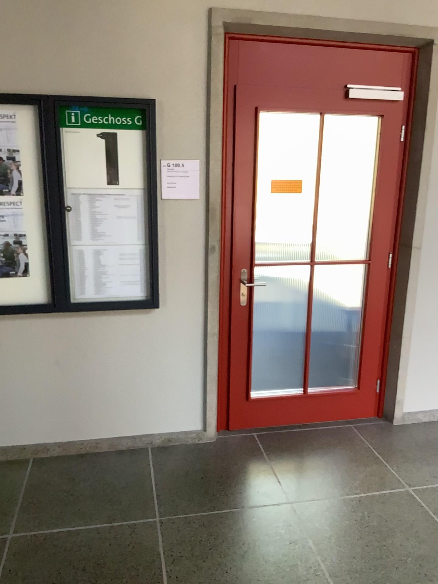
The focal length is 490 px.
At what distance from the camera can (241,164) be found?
9.24ft

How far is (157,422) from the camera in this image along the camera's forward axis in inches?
119

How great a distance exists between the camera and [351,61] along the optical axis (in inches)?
111

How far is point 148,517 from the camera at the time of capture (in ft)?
7.73

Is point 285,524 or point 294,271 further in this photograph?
point 294,271

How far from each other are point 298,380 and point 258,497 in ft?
2.90

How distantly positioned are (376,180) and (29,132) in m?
2.01

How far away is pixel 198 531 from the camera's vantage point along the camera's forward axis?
2273 mm

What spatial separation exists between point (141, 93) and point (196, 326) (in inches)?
52.3

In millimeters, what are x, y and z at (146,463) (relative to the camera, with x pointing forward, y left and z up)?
(2791, 412, -1014)

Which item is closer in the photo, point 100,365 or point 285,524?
point 285,524

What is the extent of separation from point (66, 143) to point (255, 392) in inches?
73.5

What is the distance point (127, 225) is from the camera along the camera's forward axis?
270cm

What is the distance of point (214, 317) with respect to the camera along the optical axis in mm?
3010

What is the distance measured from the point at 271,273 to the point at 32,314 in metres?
1.40

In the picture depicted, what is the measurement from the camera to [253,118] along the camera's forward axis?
2.77 meters

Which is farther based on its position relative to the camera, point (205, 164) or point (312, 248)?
point (312, 248)

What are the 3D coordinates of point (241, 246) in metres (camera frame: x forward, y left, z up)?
(2.92, -0.14, 0.23)

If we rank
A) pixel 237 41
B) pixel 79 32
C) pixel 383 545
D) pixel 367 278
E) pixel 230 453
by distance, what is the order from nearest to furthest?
pixel 383 545 → pixel 79 32 → pixel 237 41 → pixel 230 453 → pixel 367 278

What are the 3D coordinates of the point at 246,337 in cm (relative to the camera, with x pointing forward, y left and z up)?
(304, -18, -32)

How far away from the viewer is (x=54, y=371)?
2811mm

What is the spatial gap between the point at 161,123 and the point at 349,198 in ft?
4.03

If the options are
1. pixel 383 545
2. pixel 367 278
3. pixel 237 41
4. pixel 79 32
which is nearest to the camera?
pixel 383 545
